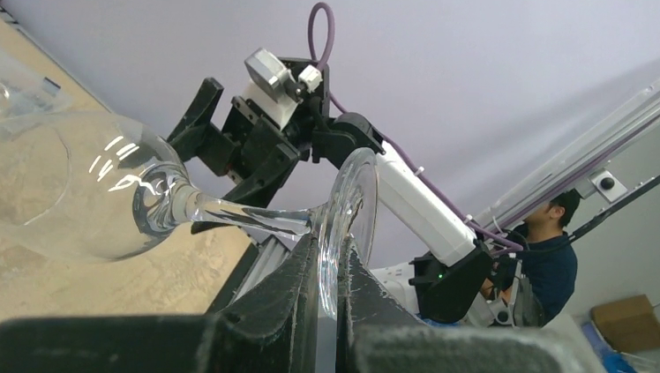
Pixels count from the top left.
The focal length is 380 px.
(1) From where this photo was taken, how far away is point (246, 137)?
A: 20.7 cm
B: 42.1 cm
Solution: B
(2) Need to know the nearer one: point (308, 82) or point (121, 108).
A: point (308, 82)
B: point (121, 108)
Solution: A
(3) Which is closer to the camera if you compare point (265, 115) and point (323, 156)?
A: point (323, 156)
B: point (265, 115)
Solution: B
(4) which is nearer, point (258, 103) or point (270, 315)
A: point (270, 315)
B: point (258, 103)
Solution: A
